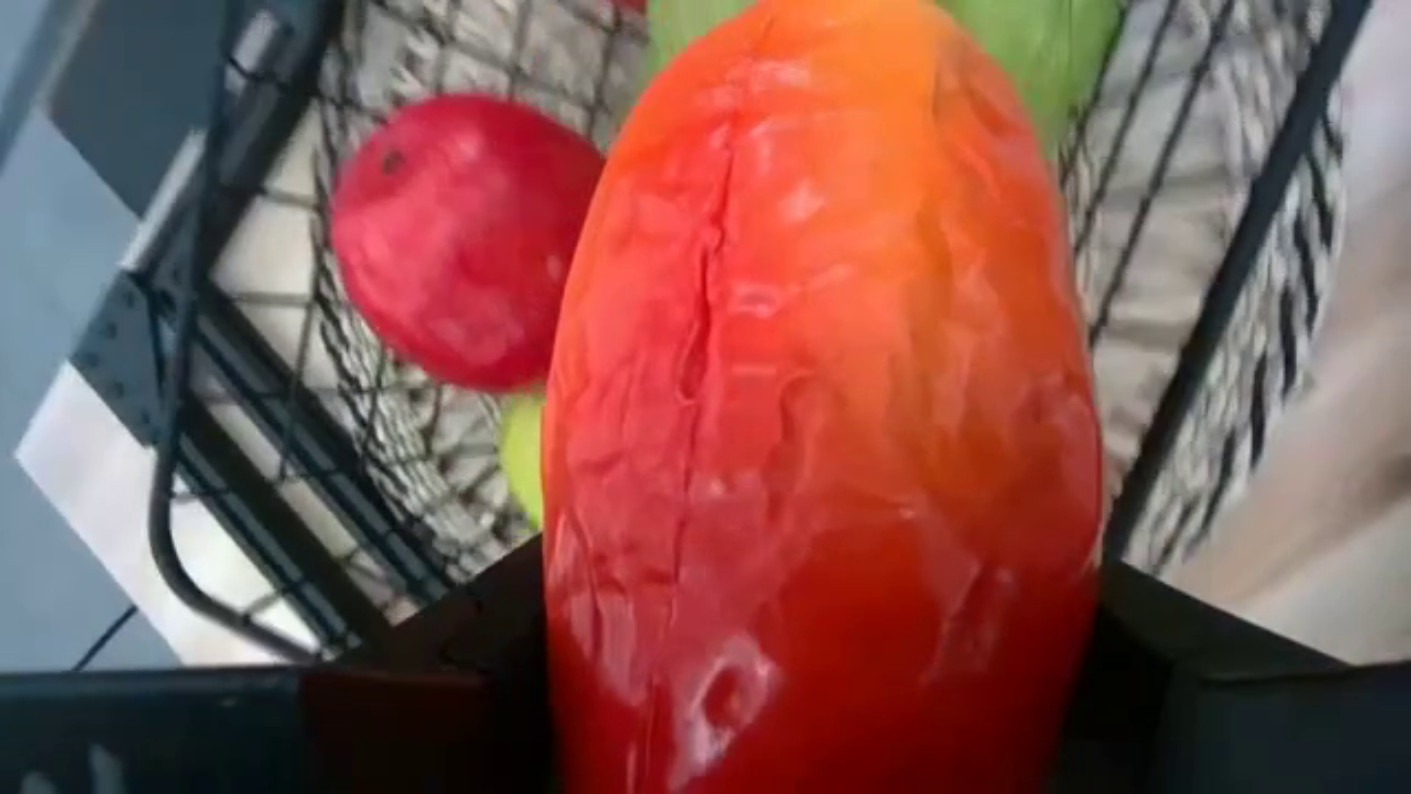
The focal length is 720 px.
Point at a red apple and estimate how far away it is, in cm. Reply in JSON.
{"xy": [459, 234], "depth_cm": 17.1}
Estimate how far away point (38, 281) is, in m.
1.731
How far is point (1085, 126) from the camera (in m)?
0.234
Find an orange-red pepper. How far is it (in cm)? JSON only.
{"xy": [821, 398], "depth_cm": 6.1}
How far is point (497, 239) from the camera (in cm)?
17.3
